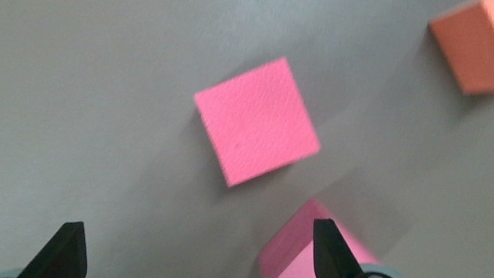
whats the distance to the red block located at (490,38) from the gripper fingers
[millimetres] Distance is 213 millimetres.
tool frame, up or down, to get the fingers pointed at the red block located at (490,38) It's up in the gripper's frame.
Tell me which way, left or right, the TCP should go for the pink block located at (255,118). Pretty sure it's right.
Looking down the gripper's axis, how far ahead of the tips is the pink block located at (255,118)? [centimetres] About 7.6 centimetres, forward only.
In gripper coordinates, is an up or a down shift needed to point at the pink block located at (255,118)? You'd move up.
